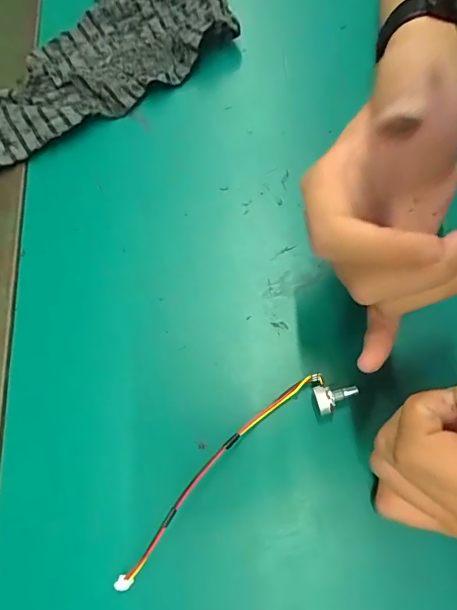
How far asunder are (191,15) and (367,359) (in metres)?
0.293

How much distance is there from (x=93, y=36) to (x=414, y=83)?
0.237 m

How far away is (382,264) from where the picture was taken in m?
0.180

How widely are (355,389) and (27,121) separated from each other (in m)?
0.291

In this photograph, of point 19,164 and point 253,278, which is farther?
point 19,164

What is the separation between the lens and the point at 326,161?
0.213 m

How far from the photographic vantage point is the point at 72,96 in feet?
1.122

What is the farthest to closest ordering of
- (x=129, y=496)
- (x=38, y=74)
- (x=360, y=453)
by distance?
1. (x=38, y=74)
2. (x=129, y=496)
3. (x=360, y=453)

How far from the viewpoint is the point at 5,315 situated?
28.5cm

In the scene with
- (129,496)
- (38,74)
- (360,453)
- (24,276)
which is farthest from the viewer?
(38,74)

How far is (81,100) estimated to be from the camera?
340 mm

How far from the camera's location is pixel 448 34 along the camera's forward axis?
0.902 feet

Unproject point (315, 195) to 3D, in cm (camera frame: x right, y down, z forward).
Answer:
(3.8, -4.6, 19.5)

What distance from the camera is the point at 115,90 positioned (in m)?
0.340

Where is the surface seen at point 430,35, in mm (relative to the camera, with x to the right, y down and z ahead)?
(120, -158, 276)

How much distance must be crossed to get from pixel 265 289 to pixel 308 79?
4.714 feet

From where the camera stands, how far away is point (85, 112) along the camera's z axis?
334mm

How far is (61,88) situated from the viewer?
343mm

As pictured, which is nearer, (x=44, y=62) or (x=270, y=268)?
(x=270, y=268)

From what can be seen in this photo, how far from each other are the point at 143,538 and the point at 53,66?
334 millimetres

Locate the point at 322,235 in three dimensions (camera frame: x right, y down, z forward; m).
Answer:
(0.039, -0.027, 0.183)

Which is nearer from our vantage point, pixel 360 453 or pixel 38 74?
pixel 360 453

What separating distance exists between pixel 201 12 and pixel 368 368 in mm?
296
